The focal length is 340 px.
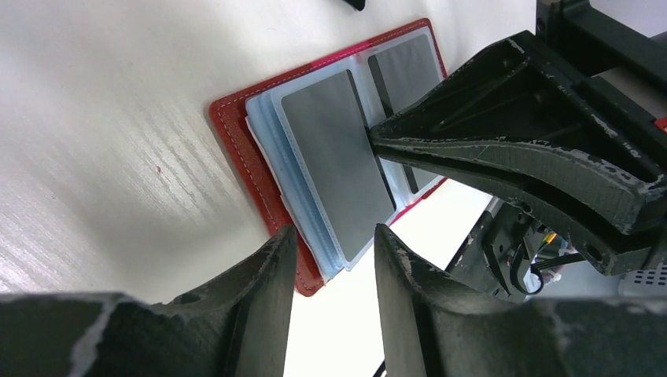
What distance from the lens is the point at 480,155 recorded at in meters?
0.144

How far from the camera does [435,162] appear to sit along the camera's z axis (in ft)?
0.544

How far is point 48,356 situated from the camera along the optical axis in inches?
1.19

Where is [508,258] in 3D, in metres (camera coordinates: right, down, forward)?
(0.148, 0.060, 0.295)

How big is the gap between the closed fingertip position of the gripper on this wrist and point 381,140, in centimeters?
5.8

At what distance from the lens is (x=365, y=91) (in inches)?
7.10

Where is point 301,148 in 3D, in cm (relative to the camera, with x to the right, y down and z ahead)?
(-1.7, -1.8, 15.5)

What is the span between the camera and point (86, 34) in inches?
4.48

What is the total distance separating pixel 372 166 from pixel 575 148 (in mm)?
94

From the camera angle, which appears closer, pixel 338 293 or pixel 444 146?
pixel 444 146

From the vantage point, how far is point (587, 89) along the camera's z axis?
118mm

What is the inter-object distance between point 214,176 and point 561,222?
143 mm

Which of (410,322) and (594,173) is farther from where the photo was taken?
(594,173)

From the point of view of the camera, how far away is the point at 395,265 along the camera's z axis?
96mm

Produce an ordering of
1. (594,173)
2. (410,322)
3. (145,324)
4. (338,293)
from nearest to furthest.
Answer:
(145,324)
(410,322)
(594,173)
(338,293)

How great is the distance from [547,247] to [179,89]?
0.371 meters

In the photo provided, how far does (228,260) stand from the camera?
0.489ft

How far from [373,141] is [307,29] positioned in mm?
65

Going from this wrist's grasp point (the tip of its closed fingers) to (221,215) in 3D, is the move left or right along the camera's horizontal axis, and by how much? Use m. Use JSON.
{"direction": "left", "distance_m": 0.048}

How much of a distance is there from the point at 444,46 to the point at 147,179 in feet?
0.671

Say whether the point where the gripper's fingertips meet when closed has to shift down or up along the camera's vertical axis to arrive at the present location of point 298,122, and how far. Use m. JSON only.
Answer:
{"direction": "up", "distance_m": 0.049}

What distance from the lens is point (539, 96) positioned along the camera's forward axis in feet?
0.469

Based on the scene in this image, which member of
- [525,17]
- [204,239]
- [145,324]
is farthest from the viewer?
[525,17]

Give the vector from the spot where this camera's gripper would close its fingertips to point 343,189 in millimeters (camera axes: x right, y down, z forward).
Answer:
(4, -18, 24)

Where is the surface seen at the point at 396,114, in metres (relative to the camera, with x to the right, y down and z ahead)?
(0.031, -0.040, 0.180)

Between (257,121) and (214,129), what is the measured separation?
0.060ft
